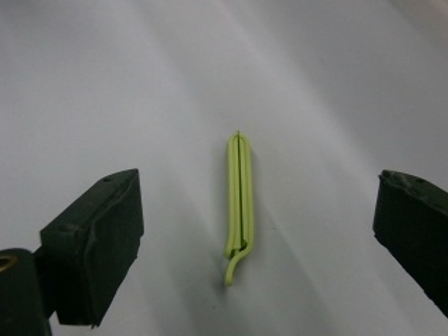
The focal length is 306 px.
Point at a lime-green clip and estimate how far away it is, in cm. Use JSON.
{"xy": [241, 203], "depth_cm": 13.8}
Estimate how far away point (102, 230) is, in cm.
7.0
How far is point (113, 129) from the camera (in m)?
0.152
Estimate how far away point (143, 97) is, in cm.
16.1
